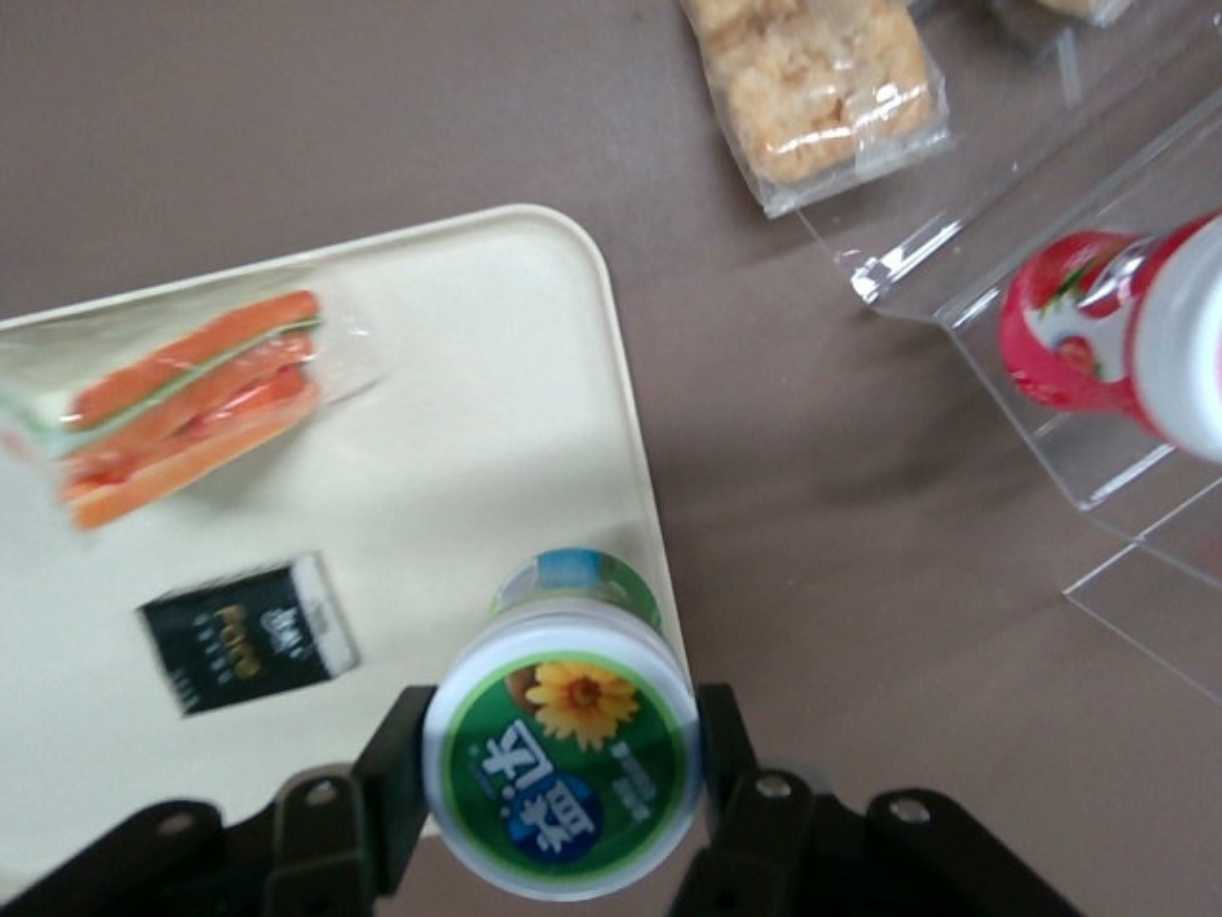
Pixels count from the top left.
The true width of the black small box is 3 in.
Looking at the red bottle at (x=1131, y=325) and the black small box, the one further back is the black small box.
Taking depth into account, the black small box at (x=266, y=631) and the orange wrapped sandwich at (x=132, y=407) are 5 in apart.
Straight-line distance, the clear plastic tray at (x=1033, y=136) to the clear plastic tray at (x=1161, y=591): 8 in.
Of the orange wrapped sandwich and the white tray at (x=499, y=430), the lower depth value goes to the orange wrapped sandwich.
